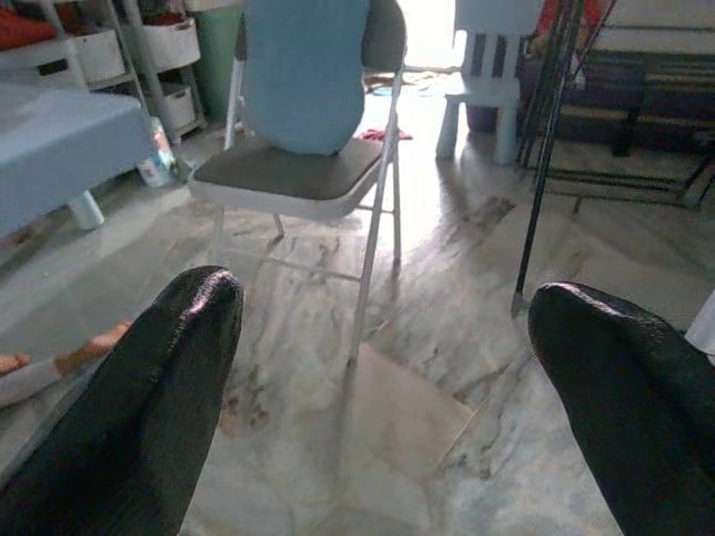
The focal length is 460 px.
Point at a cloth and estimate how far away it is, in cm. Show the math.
Pixel: (26, 382)
Endpoints: (20, 368), (32, 395)
Span in the image = sqrt((32 - 20)^2 + (395 - 368)^2) = 30 px
Real span: about 6.2 cm
Depth = focal length * real span / span in the image = 460 * 6.2 / 30 = 95.1 cm
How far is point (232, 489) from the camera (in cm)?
82.2
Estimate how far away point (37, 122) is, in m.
0.33
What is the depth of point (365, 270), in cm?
100.2
